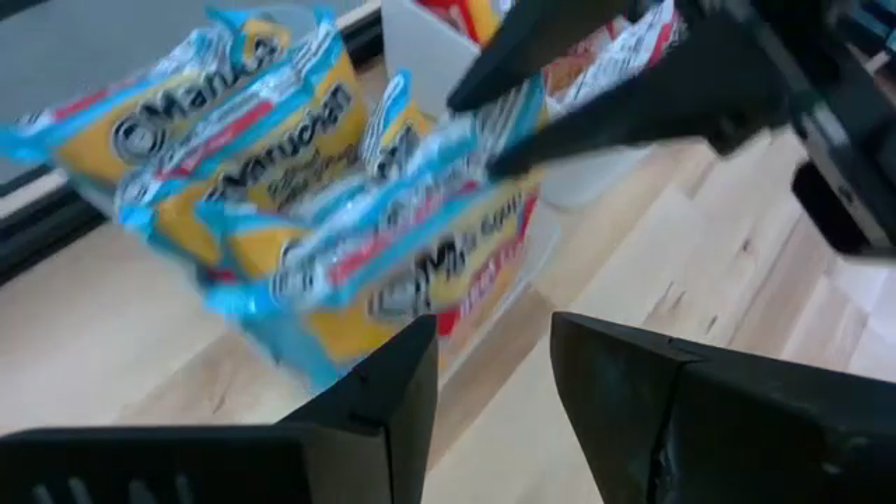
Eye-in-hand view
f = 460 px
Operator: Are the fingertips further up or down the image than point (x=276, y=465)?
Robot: The fingertips are further up in the image.
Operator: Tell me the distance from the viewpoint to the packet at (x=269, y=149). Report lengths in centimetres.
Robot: Around 19.4 cm.
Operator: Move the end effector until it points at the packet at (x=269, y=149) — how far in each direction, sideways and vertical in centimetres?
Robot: The offset is 8.9 cm to the left and 3.3 cm up.
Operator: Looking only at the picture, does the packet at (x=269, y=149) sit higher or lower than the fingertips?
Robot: The packet at (x=269, y=149) is higher in the picture.
